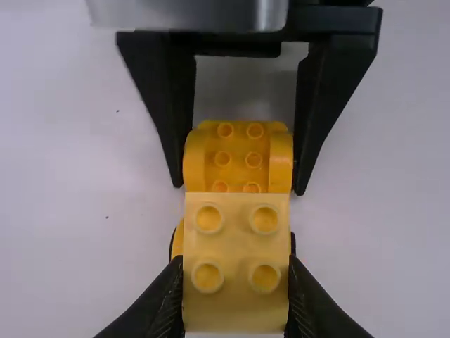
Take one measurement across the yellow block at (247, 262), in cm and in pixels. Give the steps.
Physical span ≈ 3.2 cm
Edges: (183, 262), (288, 263)
Span in the image = sqrt((288 - 183)^2 + (263 - 262)^2) = 105 px
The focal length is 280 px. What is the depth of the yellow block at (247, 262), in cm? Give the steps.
Distance from the camera = focal length * physical span / span in the image = 280 * 3.2 / 105 = 8.5 cm
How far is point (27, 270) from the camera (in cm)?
16.5
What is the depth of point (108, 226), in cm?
16.7
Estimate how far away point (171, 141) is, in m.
0.134
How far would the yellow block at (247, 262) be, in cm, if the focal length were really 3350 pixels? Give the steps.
Distance from the camera = focal length * physical span / span in the image = 3350 * 3.2 / 105 = 102.1 cm
